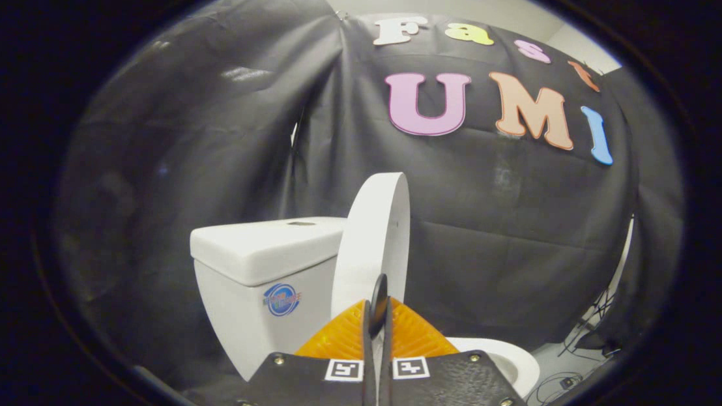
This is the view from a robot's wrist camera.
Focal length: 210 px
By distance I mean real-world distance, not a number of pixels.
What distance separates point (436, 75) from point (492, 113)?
0.293 m
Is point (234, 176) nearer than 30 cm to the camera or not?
no
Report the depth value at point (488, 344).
0.320 m
